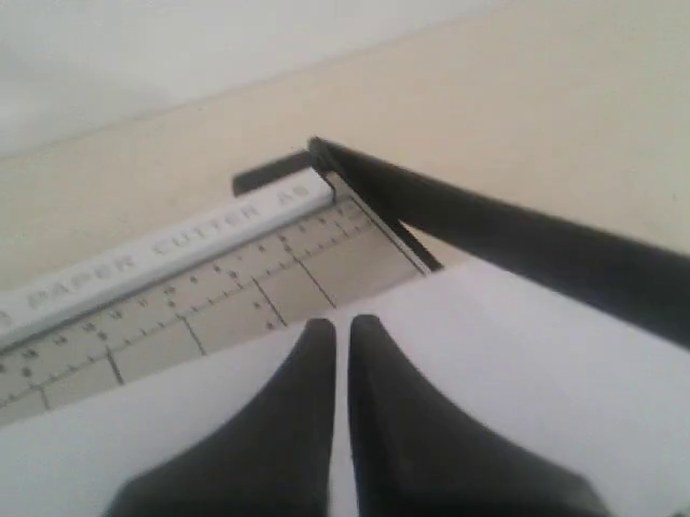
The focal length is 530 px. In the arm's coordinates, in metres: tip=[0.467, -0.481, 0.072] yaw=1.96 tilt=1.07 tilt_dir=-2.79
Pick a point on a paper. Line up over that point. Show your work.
Paper: at (583, 388)
Going straight down, the gripper lands at: (334, 465)
Gap right in the image ≈ 0.090 m
Gap up in the image ≈ 0.030 m
Image right, in the arm's axes = (cos(yaw), sin(yaw)) = (cos(1.96), sin(1.96)) = (-0.379, 0.925)
Image up, in the arm's axes = (-sin(yaw), cos(yaw)) = (-0.925, -0.379)
Move = gap right × image right + gap up × image up = 0.090 × (-0.379, 0.925) + 0.030 × (-0.925, -0.379) = (-0.062, 0.072) m
Target = tip + move = (0.467, -0.481) + (-0.062, 0.072) = (0.405, -0.409) m
Length of the move = √((-0.062)² + 0.072²) = 0.095 m
Lined up to begin with (within 0.02 m)? 0.095 ≥ 0.02, so no
